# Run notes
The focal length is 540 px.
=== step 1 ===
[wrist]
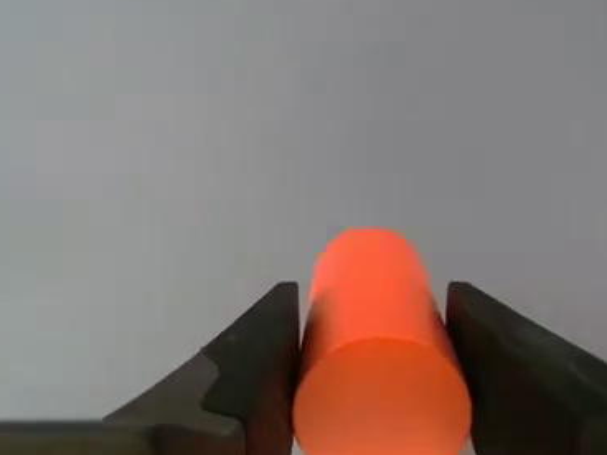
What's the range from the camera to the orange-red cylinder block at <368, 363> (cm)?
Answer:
I'd say 7.6 centimeters.
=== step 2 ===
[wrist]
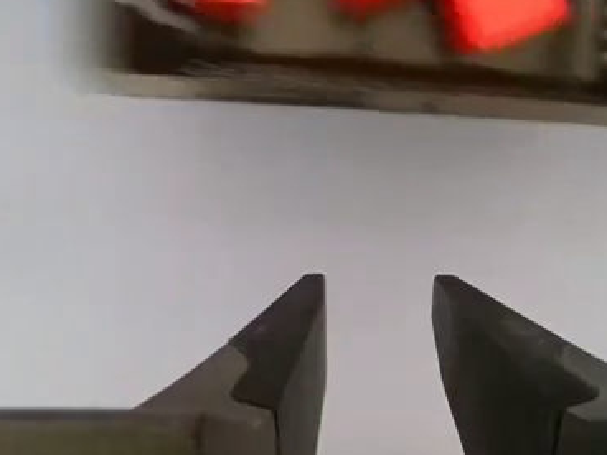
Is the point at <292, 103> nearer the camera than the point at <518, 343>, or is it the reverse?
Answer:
Closer: the point at <518, 343>
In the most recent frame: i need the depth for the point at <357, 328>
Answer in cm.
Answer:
Roughly 18.1 centimeters.
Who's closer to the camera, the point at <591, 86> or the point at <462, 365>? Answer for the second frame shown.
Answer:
The point at <462, 365> is in front.
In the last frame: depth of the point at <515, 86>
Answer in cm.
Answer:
It's about 16.2 centimeters away.
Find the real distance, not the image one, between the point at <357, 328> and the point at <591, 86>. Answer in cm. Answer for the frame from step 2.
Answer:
They're about 10.7 centimeters apart.
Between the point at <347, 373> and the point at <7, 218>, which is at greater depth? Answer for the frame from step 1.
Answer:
The point at <7, 218> is more distant.
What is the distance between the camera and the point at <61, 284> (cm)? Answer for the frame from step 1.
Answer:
I'd estimate 23.7 centimeters.
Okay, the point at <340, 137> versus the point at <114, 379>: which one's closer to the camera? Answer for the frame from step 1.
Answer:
The point at <340, 137> is the nearer one.
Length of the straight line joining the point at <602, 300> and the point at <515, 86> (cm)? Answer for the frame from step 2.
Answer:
My estimate is 8.6 centimeters.
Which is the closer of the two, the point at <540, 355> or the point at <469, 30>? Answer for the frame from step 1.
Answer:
The nearer one is the point at <540, 355>.
